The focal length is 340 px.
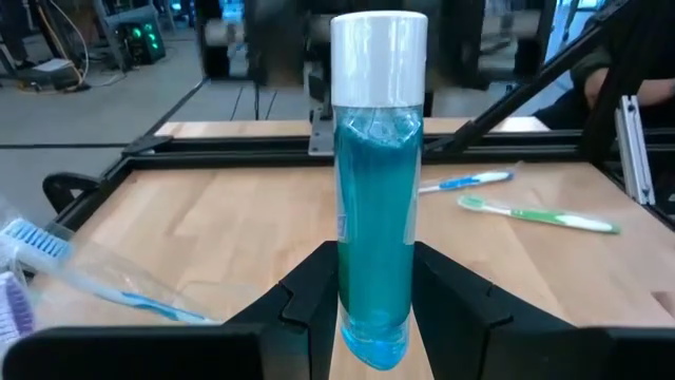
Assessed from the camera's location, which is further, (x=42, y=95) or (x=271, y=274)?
(x=42, y=95)

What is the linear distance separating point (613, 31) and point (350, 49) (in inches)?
20.45

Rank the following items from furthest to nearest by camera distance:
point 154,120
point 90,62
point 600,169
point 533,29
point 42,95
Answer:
point 90,62, point 42,95, point 154,120, point 600,169, point 533,29

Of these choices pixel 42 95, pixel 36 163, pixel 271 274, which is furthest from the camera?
pixel 42 95

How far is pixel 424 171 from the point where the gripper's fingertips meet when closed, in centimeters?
41.6

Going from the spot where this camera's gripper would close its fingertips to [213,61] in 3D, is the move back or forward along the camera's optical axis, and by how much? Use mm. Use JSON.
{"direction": "forward", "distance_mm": 80}

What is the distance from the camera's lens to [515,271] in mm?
349

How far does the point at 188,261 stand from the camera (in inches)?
14.64

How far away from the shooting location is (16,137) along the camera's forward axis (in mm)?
2592

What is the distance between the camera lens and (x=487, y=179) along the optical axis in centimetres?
48.0

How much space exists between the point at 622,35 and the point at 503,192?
0.796 ft

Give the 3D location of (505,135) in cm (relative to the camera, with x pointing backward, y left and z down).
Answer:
(-56.0, -27.3, -9.5)

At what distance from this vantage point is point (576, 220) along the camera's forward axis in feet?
1.330

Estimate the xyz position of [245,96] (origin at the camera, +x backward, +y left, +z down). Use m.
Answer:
(-3.252, 0.906, -0.925)

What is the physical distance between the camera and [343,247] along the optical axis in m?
0.088

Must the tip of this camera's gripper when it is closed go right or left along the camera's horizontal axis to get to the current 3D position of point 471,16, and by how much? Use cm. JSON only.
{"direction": "right", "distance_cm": 4.9}

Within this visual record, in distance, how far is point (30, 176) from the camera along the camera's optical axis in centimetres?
214.3

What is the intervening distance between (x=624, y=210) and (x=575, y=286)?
0.569 feet

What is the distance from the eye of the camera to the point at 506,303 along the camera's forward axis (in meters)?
0.066

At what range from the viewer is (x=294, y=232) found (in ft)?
1.336

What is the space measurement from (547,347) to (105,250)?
456mm

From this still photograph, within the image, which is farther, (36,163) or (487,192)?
(36,163)

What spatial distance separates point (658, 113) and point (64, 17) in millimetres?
4793

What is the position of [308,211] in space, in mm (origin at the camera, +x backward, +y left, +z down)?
(-439, 41, 23)

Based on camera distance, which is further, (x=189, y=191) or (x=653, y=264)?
(x=189, y=191)

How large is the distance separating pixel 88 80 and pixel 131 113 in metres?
1.289

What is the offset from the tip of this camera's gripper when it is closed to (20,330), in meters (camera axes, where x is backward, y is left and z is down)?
(-0.027, 0.139, 0.036)
